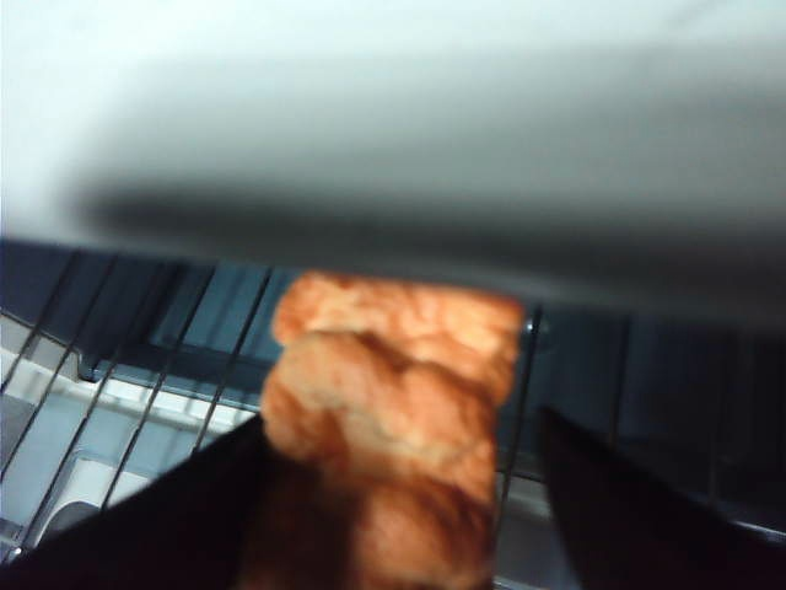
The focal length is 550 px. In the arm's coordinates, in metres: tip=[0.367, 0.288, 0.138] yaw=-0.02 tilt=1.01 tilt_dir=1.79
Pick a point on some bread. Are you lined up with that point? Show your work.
Bread: pixel (387, 424)
Where the gripper would land if it went straight down: (407, 426)
Gap right in the image ~ 0.004 m
Gap up in the image ~ -0.008 m
Image right, in the arm's axes = (cos(yaw), sin(yaw)) = (cos(-0.02), sin(-0.02)) = (1.000, -0.020)
Image up, in the arm's axes = (-sin(yaw), cos(yaw)) = (0.020, 1.000)
Move = gap right * image right + gap up * image up = 0.004 * (1.000, -0.020) + (-0.008) * (0.020, 1.000) = (0.004, -0.008) m
Target = tip + move = (0.367, 0.288) + (0.004, -0.008) = (0.371, 0.280) m
Distance to move = sqrt(0.004**2 + (-0.008)**2) = 0.009 m
Lined up (within 0.02 m)? 0.009 < 0.02, so yes
